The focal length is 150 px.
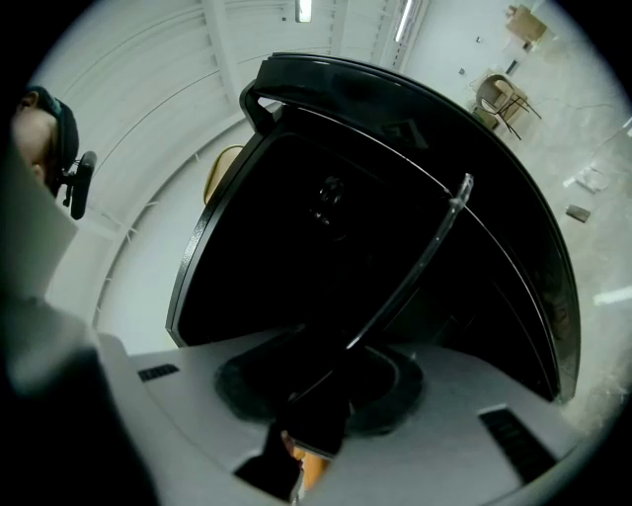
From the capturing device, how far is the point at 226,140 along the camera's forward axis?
1227 mm

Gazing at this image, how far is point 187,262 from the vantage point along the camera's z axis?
0.463 feet

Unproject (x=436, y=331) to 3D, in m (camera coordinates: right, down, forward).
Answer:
(0.338, 0.235, 0.337)

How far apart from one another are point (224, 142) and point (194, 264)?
5.985 ft

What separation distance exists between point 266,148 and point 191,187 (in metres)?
1.561

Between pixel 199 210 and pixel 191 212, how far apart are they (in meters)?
0.097

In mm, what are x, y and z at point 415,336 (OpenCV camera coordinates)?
(272, 247, 353)

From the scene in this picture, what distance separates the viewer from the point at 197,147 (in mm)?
1100

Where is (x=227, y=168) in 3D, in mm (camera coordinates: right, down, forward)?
(-110, -97, 145)

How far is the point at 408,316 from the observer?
1.209 ft

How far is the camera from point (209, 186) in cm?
15.7

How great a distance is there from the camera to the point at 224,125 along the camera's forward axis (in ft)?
3.797

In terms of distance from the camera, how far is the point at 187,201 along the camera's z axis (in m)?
1.015

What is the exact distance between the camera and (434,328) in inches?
13.43

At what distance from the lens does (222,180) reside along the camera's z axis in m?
0.131

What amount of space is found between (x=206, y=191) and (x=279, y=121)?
128 millimetres

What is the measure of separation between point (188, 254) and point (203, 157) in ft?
5.800
